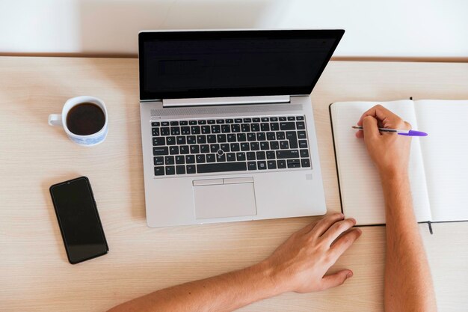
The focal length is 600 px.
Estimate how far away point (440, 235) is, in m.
1.096
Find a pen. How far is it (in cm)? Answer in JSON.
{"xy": [397, 131], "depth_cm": 108.7}
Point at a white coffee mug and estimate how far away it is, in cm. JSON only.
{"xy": [72, 135], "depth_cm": 101.4}
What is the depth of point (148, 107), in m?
1.086
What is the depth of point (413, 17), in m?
1.093
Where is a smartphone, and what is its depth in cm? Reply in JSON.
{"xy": [78, 220], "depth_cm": 103.1}
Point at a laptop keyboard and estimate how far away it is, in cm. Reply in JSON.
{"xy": [229, 145], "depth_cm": 108.2}
